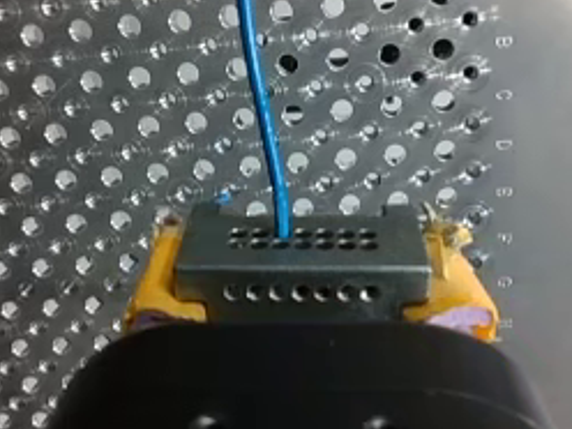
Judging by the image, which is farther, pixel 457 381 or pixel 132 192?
pixel 132 192

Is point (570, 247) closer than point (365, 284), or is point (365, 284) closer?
point (365, 284)

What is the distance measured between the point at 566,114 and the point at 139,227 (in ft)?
0.620

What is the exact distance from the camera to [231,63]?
0.279 metres

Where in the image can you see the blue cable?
[261, 86]

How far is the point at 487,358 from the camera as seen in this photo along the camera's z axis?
84 mm

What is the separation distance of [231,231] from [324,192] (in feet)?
0.596

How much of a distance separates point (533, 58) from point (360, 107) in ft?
0.240

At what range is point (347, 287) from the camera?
11.5 cm

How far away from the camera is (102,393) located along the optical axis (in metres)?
0.079

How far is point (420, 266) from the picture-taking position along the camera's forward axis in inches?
4.46

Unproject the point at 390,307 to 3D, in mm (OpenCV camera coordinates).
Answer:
(18, 16, 115)

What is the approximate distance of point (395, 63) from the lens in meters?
0.286

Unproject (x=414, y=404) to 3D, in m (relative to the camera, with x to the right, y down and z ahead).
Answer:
(0.014, 0.021, 0.076)

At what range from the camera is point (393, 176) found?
0.305 m

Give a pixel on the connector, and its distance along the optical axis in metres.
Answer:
(298, 259), 0.116 metres

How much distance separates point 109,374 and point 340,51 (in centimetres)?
22.0

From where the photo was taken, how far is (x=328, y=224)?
0.126 metres
